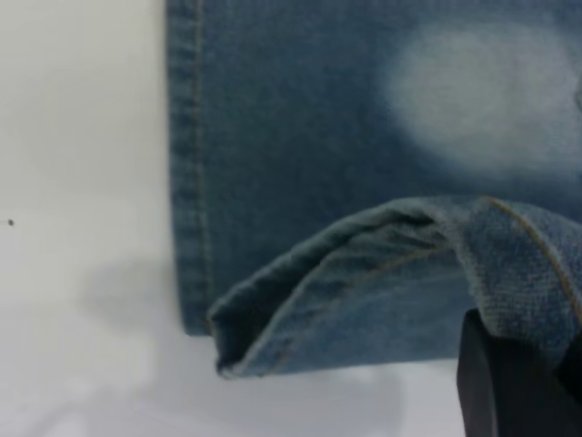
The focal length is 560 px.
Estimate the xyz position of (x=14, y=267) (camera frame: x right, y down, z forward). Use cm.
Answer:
(-13.0, 2.0, 25.9)

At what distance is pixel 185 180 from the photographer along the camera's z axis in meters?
0.269

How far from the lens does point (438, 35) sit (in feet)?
0.950

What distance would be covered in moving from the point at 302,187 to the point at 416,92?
0.251 ft

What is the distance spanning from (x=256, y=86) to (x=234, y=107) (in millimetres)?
16

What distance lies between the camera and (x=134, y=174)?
27.2 centimetres

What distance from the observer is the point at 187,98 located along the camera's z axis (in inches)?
11.01

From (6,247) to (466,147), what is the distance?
0.224 metres

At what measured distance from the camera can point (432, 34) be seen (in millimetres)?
290

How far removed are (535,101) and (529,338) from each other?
206 millimetres

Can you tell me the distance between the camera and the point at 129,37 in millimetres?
289

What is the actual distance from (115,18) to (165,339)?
0.547 ft

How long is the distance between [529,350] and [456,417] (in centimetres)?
16.1

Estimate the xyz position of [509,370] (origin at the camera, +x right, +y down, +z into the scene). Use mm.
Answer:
(37, 25, 98)

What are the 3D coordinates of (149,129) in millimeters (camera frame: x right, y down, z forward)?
(-73, -47, 277)

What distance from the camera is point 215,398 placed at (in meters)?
0.249

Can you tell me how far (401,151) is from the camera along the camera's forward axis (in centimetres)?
27.3

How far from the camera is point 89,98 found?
0.921ft
